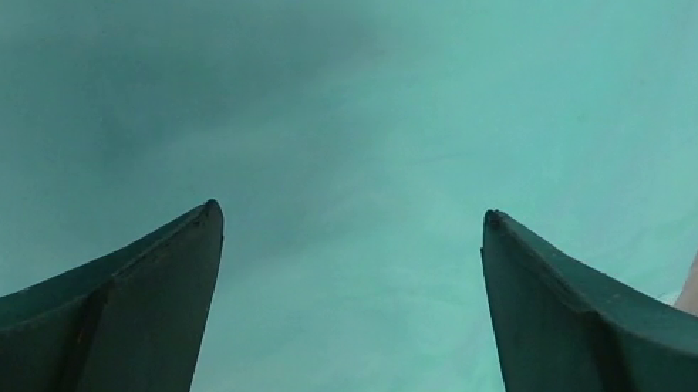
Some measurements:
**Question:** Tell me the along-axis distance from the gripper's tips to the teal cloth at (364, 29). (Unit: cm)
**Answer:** 9

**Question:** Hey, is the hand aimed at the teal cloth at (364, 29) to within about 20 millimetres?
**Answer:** yes

